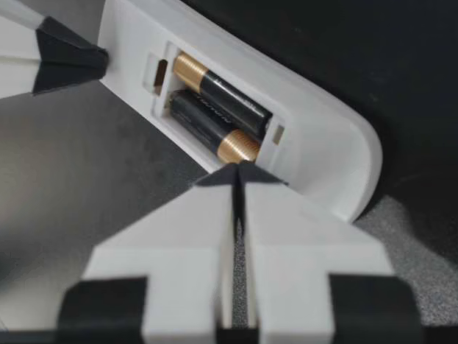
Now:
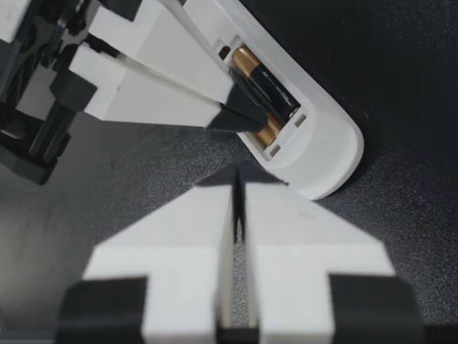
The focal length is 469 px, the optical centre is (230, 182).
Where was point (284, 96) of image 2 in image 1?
[250, 106]
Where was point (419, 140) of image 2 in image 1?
out of view
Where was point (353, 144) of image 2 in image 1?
[363, 145]
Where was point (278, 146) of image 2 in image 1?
hidden
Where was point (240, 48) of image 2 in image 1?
[178, 56]
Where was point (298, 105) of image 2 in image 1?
[270, 114]
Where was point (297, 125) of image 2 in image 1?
[276, 142]
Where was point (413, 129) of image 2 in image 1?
[445, 98]
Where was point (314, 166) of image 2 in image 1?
[318, 190]
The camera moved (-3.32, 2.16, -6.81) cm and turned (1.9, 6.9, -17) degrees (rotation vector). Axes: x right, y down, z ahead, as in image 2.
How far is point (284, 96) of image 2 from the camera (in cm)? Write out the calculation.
Match in image 1: (250, 106)
Lens distortion: small
With the camera's turn undone = (250, 106) rotated by (-1.9, -6.9, 17) degrees = (213, 123)
Shift in x = 213 - 284 = -71 px
Pixels from centre = 213 - 230 = -17 px
Depth = (focal length · move right - pixels from centre · move ahead) / shift = (469 · (-3.32) - (-17) · (-6.81)) / (-71) = (-1557.08 - 115.77) / (-71) = -1672.85 / (-71) = 23.6 cm
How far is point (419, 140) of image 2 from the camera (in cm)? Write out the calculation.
Match in image 1: out of view, so can't triangulate
Depth by eye ≈ 21.4 cm
